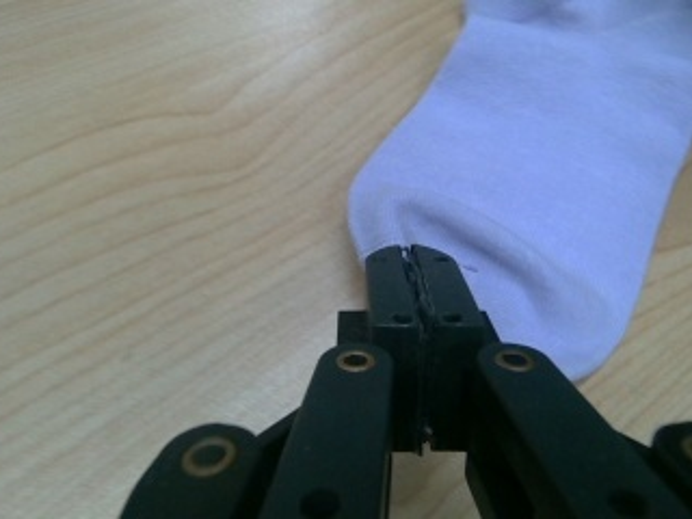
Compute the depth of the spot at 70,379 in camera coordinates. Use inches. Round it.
4 inches
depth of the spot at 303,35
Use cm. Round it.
17 centimetres
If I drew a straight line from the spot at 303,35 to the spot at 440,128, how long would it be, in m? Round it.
0.07 metres
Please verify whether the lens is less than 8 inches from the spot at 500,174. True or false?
True
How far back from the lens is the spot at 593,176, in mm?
133 millimetres
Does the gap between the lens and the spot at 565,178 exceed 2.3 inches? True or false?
True
